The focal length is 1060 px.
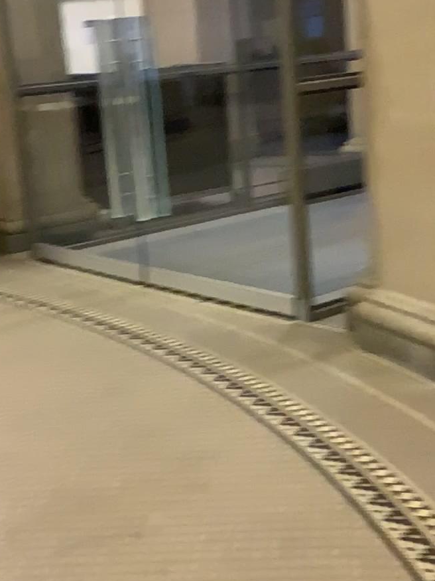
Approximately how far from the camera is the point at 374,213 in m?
4.44

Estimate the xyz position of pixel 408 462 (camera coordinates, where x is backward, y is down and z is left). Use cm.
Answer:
(-345, 56, -63)

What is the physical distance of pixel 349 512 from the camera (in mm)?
3136

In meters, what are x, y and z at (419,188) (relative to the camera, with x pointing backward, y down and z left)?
(-4.22, -0.41, -0.81)

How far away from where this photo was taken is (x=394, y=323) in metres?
4.40

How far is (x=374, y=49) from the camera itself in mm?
4232

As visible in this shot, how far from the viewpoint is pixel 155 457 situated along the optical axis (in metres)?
3.65

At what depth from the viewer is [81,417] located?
408 cm

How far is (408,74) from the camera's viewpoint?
13.5 ft

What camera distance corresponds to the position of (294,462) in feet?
11.6

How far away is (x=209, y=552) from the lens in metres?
2.96
